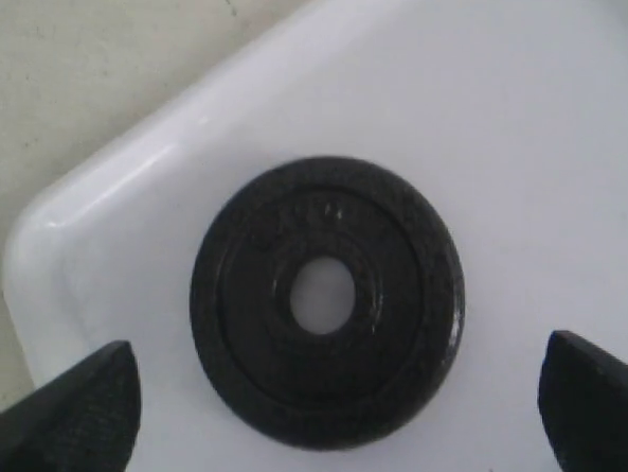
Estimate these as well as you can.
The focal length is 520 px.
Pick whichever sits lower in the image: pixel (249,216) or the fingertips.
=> the fingertips
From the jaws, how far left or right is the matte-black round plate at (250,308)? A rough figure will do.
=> 3cm left
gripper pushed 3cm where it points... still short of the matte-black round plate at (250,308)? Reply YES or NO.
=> YES
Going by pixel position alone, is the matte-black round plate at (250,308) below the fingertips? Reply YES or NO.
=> NO
